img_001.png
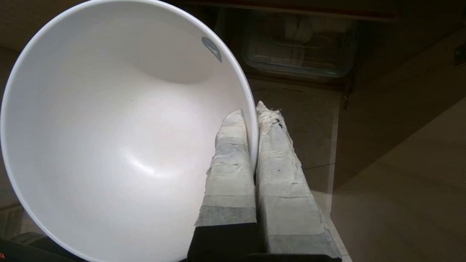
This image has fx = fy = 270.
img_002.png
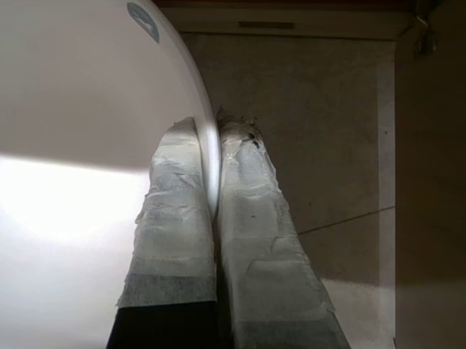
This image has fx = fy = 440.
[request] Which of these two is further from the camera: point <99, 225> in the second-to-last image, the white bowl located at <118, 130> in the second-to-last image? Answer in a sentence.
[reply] The more distant is the white bowl located at <118, 130> in the second-to-last image.
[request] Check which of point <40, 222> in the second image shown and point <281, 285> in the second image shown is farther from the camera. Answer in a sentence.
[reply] I'd go with point <40, 222> in the second image shown.
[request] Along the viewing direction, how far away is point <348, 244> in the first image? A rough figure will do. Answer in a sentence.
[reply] I'd estimate 686 millimeters.
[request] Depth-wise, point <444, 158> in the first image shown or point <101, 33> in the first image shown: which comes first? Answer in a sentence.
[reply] Point <101, 33> in the first image shown is closer to the camera.
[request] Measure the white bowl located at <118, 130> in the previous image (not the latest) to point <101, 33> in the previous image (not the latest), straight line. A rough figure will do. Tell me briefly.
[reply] 58 millimeters
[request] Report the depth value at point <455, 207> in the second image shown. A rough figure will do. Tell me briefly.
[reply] Roughly 421 millimeters.
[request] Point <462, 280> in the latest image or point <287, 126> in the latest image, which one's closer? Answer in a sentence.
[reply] That would be point <462, 280> in the latest image.
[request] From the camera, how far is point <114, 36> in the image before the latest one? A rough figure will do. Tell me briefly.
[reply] Somewhere near 137 millimeters.
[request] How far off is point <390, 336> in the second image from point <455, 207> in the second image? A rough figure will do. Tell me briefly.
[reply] Estimated: 306 millimeters.
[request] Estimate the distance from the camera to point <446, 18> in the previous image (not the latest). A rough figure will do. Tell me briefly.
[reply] 329 millimeters.
